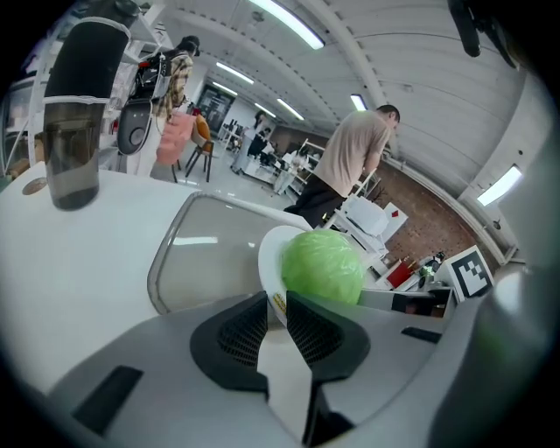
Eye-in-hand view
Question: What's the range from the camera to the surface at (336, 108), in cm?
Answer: Roughly 272.0 cm from the viewpoint.

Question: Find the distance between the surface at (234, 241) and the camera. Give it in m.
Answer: Its depth is about 0.208 m.

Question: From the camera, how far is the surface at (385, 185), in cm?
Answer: It's roughly 292.1 cm from the lens.

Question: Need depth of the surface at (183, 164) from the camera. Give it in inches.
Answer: It's about 73.4 in away.

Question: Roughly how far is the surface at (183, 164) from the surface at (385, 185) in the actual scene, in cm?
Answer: Best guess: 460.7 cm.

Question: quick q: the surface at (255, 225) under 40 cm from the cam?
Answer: Yes.

